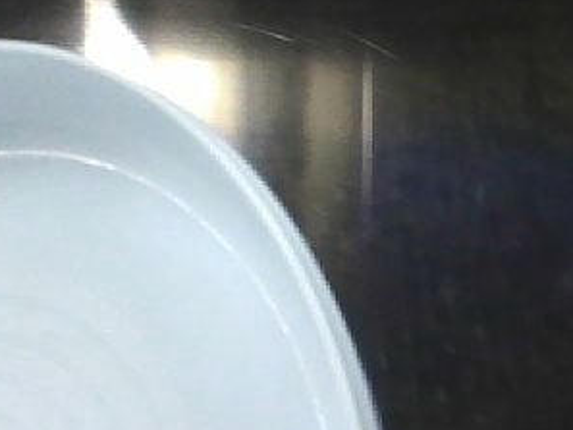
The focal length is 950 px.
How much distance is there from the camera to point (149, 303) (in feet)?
0.544

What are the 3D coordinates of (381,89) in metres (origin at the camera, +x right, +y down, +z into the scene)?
(0.042, -0.055, 0.422)

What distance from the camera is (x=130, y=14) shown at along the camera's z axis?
1.618ft

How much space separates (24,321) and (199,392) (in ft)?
0.125

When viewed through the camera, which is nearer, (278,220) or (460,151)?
(278,220)

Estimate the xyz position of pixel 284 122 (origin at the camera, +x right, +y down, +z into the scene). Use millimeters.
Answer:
(0, -40, 422)

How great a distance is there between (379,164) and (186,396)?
0.801 ft

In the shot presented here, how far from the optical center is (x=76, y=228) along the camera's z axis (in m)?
0.174

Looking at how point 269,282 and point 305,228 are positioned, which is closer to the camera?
point 269,282

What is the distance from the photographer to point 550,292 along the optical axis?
1.091ft

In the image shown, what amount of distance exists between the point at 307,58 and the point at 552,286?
0.554 feet

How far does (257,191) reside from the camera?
146 mm

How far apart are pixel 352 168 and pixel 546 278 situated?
0.098 m

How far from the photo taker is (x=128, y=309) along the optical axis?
0.168 metres

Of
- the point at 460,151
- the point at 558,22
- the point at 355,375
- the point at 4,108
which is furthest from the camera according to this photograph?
the point at 558,22

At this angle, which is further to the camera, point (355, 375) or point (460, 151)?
point (460, 151)

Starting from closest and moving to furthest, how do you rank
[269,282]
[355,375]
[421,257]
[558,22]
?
[355,375]
[269,282]
[421,257]
[558,22]

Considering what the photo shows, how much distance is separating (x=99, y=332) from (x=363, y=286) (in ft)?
0.632

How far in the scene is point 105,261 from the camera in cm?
17.1

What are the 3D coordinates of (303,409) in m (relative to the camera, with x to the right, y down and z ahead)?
(0.003, 0.029, 0.143)

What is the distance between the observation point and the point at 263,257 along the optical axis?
0.150 metres

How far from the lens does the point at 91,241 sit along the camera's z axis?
17.2cm

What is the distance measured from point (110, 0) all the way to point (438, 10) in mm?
169
